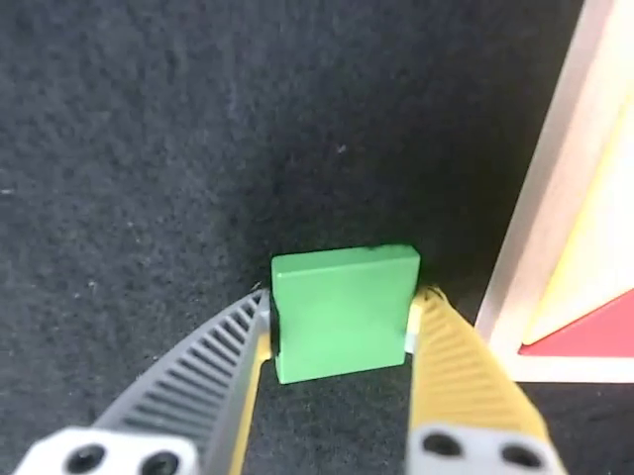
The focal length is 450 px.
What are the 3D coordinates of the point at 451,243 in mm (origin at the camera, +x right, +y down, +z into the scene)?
(35, 3, 108)

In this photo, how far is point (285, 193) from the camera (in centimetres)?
10.0

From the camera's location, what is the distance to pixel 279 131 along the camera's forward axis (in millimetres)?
93

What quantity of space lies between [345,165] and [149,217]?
4.5cm

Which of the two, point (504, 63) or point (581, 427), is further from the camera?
point (581, 427)

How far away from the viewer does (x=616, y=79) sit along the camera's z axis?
85mm

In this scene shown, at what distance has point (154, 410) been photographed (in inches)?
3.26

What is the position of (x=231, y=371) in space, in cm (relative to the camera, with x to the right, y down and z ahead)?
(-1.6, 2.9, 9.4)

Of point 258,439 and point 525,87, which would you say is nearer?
point 525,87

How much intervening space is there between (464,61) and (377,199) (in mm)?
33

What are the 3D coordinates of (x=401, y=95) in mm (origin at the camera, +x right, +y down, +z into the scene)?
(19, -27, 90)

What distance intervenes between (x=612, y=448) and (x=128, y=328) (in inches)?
6.47

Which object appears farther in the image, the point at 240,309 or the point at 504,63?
the point at 240,309

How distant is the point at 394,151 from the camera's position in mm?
96

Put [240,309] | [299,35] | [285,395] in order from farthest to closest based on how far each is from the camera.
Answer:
[285,395]
[240,309]
[299,35]

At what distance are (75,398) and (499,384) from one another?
11.5 centimetres

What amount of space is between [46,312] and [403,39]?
0.347 ft

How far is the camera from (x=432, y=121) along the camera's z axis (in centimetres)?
9.3

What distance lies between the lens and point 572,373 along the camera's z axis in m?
0.126

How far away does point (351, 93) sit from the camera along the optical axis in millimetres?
89

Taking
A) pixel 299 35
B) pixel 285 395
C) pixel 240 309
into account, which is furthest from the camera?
pixel 285 395

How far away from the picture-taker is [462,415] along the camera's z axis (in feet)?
0.266
